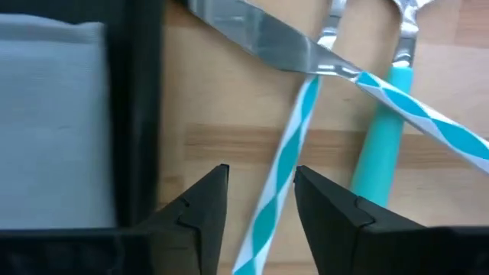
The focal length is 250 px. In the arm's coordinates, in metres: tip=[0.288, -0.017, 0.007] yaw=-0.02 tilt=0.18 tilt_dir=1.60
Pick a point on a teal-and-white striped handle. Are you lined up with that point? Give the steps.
Teal-and-white striped handle: pixel (289, 156)
Going straight down, the gripper lands at: (263, 165)
Gap right in the picture ≈ 0.012 m
Gap up in the picture ≈ 0.006 m
Picture right, in the arm's axes = (cos(yaw), sin(yaw)) = (cos(-0.02), sin(-0.02)) = (1.000, -0.020)
Picture up, in the arm's axes = (-sin(yaw), cos(yaw)) = (0.020, 1.000)
Move = gap right × picture right + gap up × picture up = 0.012 × (1.000, -0.020) + 0.006 × (0.020, 1.000) = (0.012, 0.006) m
Target = tip + move = (0.288, -0.017) + (0.012, 0.006) = (0.300, -0.011) m
Distance to move = √(0.012² + 0.006²) = 0.013 m
Lined up (within 0.02 m)? 0.013 < 0.02, so yes
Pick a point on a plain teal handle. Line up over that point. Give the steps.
Plain teal handle: pixel (379, 153)
Going straight down, the gripper lands at: (263, 165)
Gap right in the picture ≈ 0.050 m
Gap up in the picture ≈ 0.011 m
Picture right, in the arm's axes = (cos(yaw), sin(yaw)) = (cos(-0.02), sin(-0.02)) = (1.000, -0.020)
Picture up, in the arm's axes = (-sin(yaw), cos(yaw)) = (0.020, 1.000)
Move = gap right × picture right + gap up × picture up = 0.050 × (1.000, -0.020) + 0.011 × (0.020, 1.000) = (0.050, 0.010) m
Target = tip + move = (0.288, -0.017) + (0.050, 0.010) = (0.338, -0.007) m
Distance to move = √(0.050² + 0.010²) = 0.051 m
Already lined up (within 0.02 m)? 0.051 ≥ 0.02, so no
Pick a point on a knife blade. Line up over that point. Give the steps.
Knife blade: pixel (252, 30)
Going straight down, the gripper lands at: (263, 165)
Gap right in the picture ≈ -0.007 m
Gap up in the picture ≈ 0.065 m
Picture right, in the arm's axes = (cos(yaw), sin(yaw)) = (cos(-0.02), sin(-0.02)) = (1.000, -0.020)
Picture up, in the arm's axes = (-sin(yaw), cos(yaw)) = (0.020, 1.000)
Move = gap right × picture right + gap up × picture up = -0.007 × (1.000, -0.020) + 0.065 × (0.020, 1.000) = (-0.006, 0.065) m
Target = tip + move = (0.288, -0.017) + (-0.006, 0.065) = (0.282, 0.048) m
Distance to move = √((-0.006)² + 0.065²) = 0.065 m
Already lined up (within 0.02 m)? 0.065 ≥ 0.02, so no
